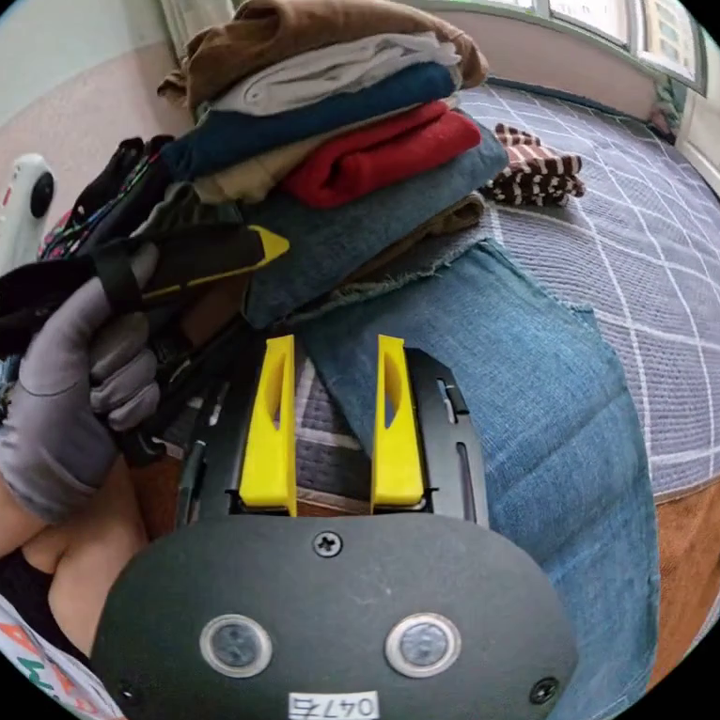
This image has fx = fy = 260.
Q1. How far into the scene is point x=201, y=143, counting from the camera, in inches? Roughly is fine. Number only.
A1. 5

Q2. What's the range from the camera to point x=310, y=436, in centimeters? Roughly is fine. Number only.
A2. 26

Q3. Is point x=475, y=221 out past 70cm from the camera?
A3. nope

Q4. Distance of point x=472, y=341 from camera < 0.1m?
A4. nope

